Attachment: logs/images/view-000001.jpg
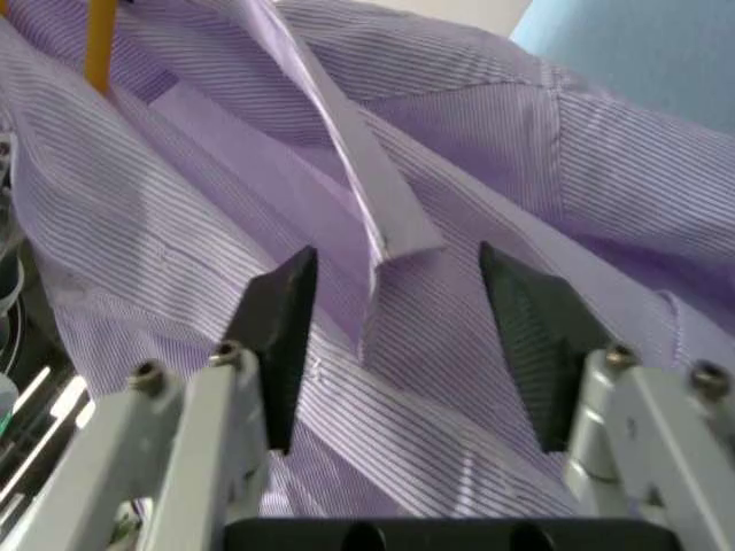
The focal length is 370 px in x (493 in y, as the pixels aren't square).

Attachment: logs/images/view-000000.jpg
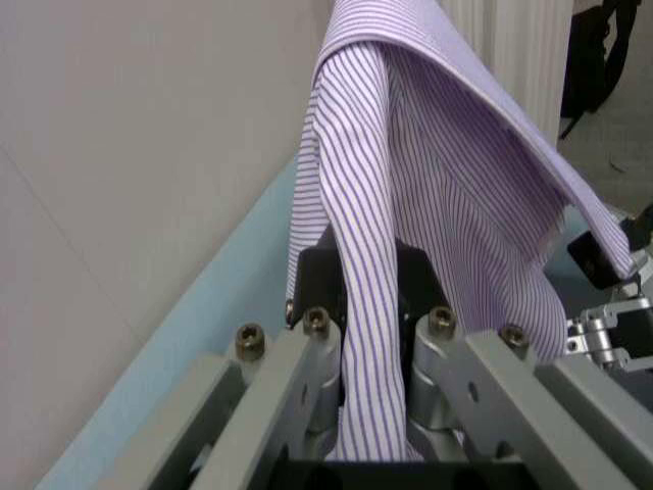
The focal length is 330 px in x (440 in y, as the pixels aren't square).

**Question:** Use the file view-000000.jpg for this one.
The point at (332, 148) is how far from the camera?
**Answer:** Looks like 0.122 m.

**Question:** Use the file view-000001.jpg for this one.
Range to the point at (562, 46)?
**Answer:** About 0.472 m.

